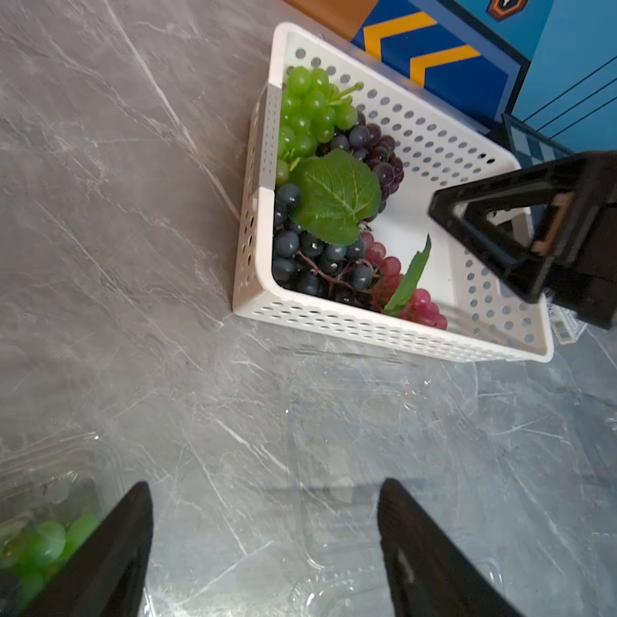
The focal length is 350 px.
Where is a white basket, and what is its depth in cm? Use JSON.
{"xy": [497, 328], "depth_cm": 34.9}
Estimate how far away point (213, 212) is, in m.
0.29
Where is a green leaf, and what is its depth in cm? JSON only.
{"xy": [336, 181], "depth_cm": 26.6}
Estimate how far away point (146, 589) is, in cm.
20.7
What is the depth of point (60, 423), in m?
0.21
